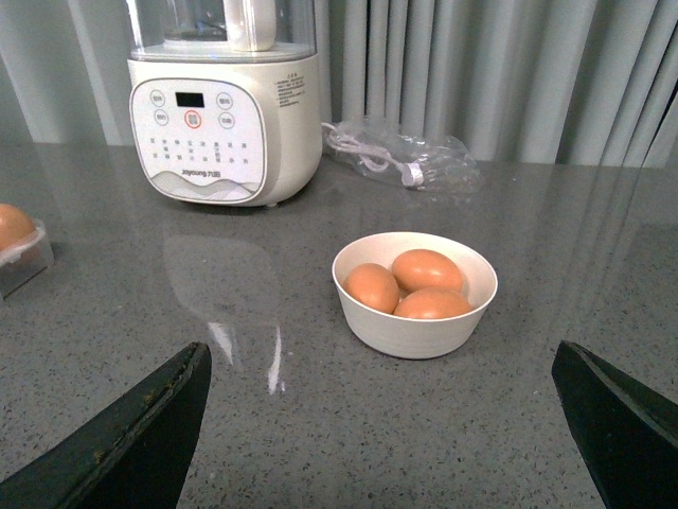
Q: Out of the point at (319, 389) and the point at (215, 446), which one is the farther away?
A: point at (319, 389)
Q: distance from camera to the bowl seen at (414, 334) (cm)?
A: 27.0
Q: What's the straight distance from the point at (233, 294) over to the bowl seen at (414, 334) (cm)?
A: 16.8
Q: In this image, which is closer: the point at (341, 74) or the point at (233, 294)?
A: point at (233, 294)
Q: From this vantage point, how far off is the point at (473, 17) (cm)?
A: 61.1
